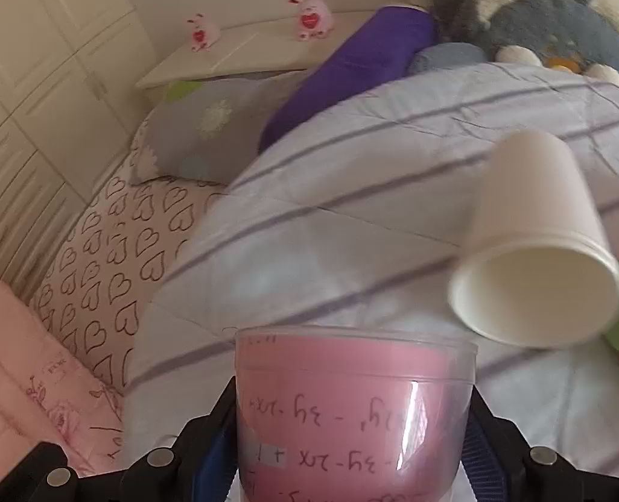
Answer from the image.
Report the depth difference of the striped quilt located at column 332, row 216 with respect to pixel column 543, row 384.
A: 13.3 centimetres
B: 9.0 centimetres
Answer: B
Is the pink paper liner located at column 349, row 456 or the white paper cup located at column 537, row 246 the nearer one?
A: the pink paper liner
B: the white paper cup
Answer: A
So how far is the white paper cup located at column 537, row 246 from the striped quilt located at column 332, row 216?
A: 22.4 centimetres
B: 13.5 centimetres
Answer: B
What's the z-distance of pixel column 477, row 180 from the camera?
A: 21.3 centimetres
B: 35.5 centimetres
C: 59.2 centimetres
Answer: A
From the camera, how far is pixel column 175, row 308?
A: 11.2 centimetres
B: 22.2 centimetres
C: 5.6 centimetres
Answer: B
pixel column 613, row 317 or pixel column 361, row 9 nearer to camera
A: pixel column 361, row 9
B: pixel column 613, row 317
Answer: B
Say the depth of pixel column 537, row 235.
A: 38.9 centimetres
B: 20.4 centimetres
C: 10.7 centimetres
D: 5.6 centimetres
Answer: C
I'd like the distance from the camera to pixel column 102, row 121.
A: 330.6 centimetres
B: 717.1 centimetres
C: 152.5 centimetres
D: 1555.3 centimetres
Answer: C
